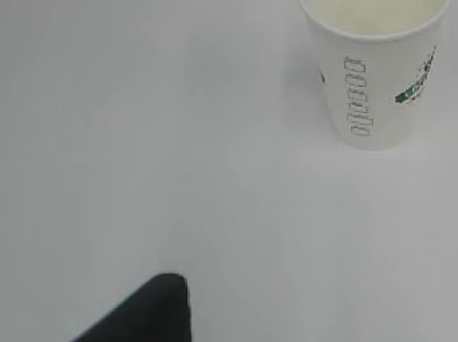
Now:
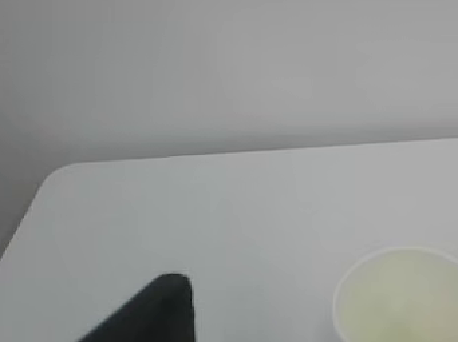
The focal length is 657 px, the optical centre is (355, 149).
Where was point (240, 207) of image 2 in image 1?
out of view
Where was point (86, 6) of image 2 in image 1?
out of view
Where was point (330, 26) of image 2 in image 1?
out of view
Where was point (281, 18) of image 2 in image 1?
out of view
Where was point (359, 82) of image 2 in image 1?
out of view
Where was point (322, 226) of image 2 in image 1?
out of view
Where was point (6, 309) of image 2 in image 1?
out of view
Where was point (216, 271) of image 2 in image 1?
out of view
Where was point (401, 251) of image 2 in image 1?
out of view
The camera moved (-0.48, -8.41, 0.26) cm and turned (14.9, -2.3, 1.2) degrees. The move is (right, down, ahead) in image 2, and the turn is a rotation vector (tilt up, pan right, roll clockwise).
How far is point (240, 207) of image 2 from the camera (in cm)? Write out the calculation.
In image 1: out of view, so can't triangulate
Depth ≈ 62.0 cm
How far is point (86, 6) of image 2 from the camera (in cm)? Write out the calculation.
In image 1: out of view, so can't triangulate
Depth ≈ 61.1 cm
